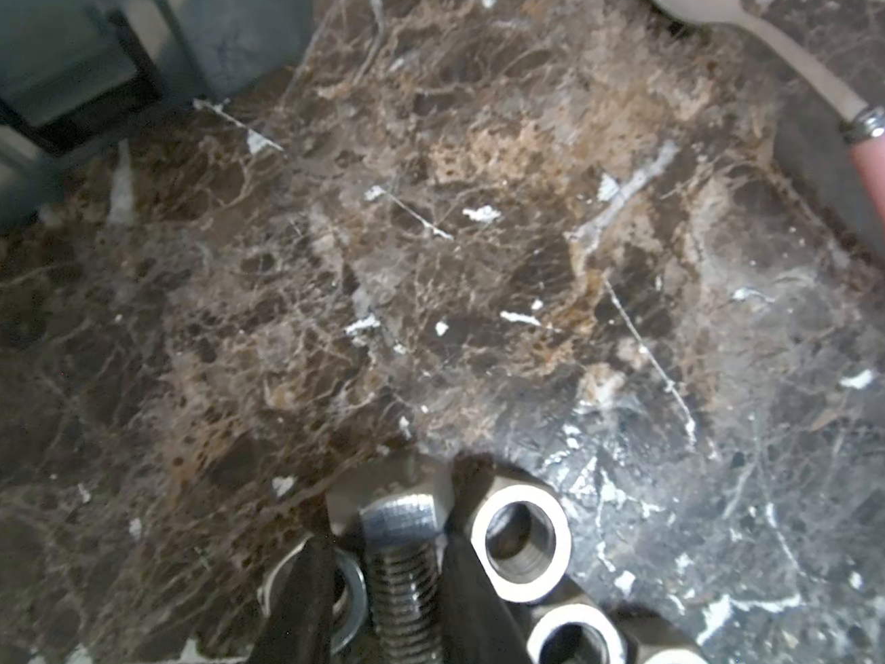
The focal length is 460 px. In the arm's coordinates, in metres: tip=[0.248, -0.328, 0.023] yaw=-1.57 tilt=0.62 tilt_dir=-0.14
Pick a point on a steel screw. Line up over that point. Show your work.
Steel screw: pixel (404, 595)
Where the gripper would land: (381, 567)
Gap right in the picture: about 0.004 m
Gap up in the picture: about -0.003 m
Picture right, in the arm's axes = (cos(yaw), sin(yaw)) = (cos(-1.57), sin(-1.57)) = (0.001, -1.000)
Picture up, in the arm's axes = (-sin(yaw), cos(yaw)) = (1.000, 0.001)
Move = gap right * picture right + gap up * picture up = 0.004 * (0.001, -1.000) + (-0.003) * (1.000, 0.001) = (-0.003, -0.004) m
Goal = tip + move = (0.248, -0.328) + (-0.003, -0.004) = (0.245, -0.332) m
Distance to move = sqrt((-0.003)^2 + (-0.004)^2) = 0.005 m
Lined up already (within 0.02 m)? 0.005 < 0.02, so yes
